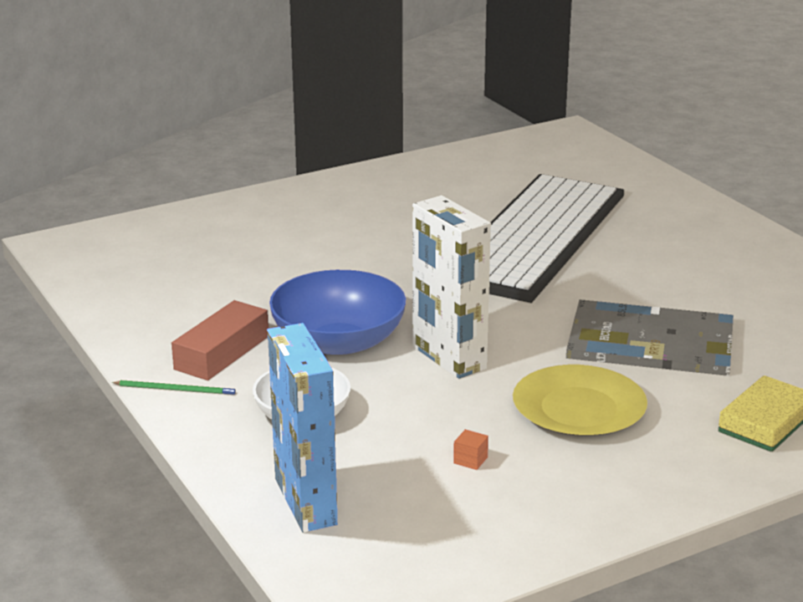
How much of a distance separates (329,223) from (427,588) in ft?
2.607

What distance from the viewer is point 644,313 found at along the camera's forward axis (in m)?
1.809

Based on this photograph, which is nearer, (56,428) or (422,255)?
(422,255)

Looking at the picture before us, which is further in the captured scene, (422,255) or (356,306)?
(356,306)

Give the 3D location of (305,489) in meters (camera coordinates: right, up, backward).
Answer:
(-0.090, -0.178, -1.422)

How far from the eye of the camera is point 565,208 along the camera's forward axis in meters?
2.065

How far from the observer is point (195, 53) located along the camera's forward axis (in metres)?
4.694

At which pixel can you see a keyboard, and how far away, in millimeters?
(544, 232), 1996 millimeters

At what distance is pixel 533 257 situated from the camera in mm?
1932

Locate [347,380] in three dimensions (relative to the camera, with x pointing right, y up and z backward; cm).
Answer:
(-5.8, -8.6, -162.8)

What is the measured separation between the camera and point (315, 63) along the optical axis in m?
3.703

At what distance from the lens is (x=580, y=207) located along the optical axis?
6.782ft

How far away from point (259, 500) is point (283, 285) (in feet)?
1.206

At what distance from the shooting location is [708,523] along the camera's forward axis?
1.455 meters

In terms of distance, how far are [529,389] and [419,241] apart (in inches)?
8.10

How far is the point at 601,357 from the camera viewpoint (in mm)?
1726

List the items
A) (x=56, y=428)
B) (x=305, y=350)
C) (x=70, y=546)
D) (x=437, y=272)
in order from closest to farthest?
(x=305, y=350) < (x=437, y=272) < (x=70, y=546) < (x=56, y=428)

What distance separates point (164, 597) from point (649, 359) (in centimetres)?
132.1

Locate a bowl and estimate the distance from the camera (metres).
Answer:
[340, 308], 1.821 metres
